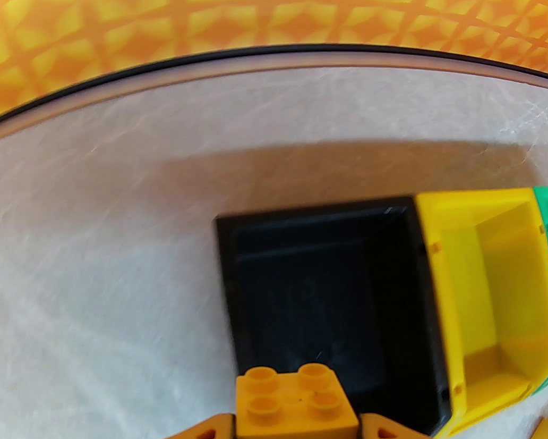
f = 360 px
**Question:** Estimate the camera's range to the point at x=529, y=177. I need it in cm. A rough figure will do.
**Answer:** 32

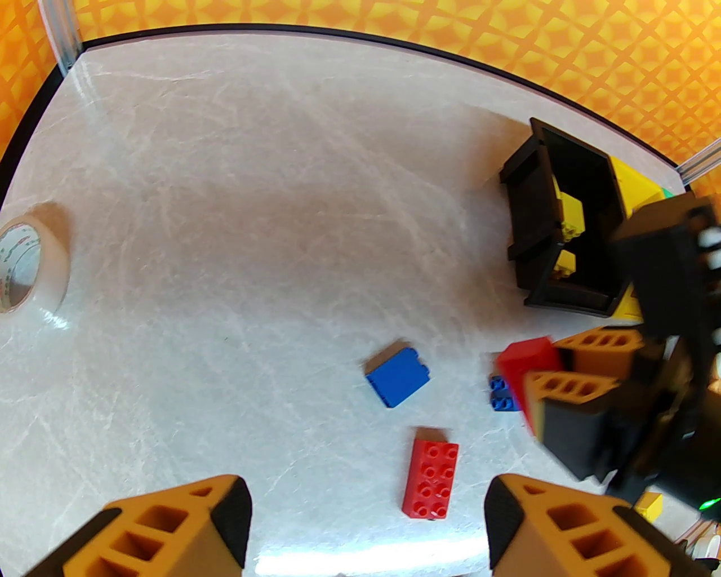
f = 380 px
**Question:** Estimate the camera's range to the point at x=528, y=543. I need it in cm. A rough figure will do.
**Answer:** 6

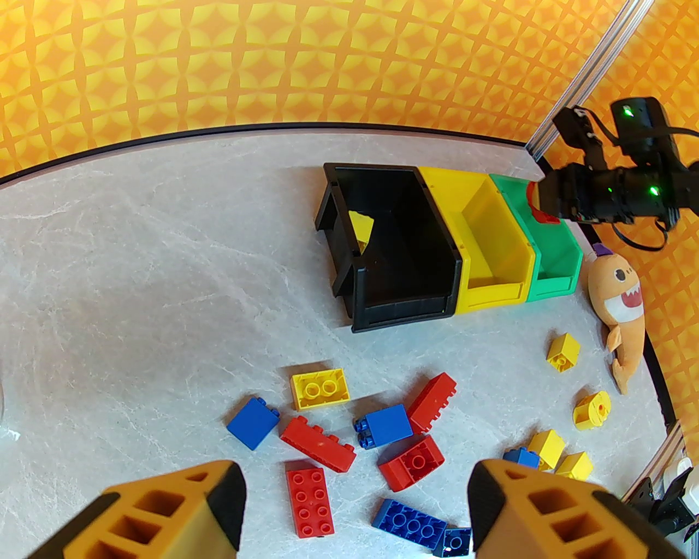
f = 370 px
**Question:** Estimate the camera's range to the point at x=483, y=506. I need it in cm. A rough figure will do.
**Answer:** 8

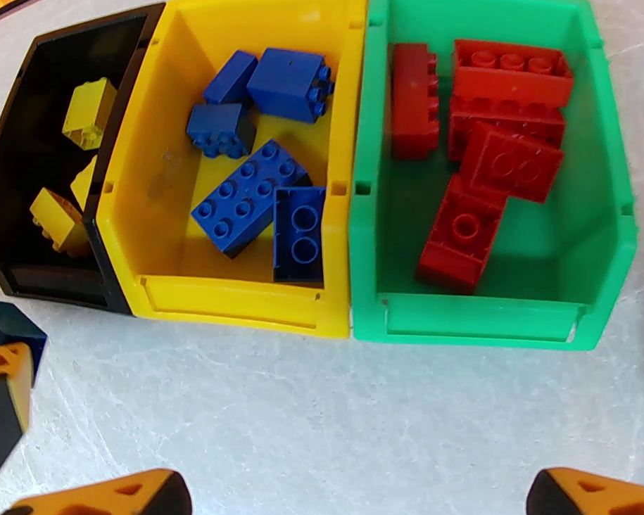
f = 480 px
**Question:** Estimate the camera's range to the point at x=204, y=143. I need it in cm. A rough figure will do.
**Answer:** 27

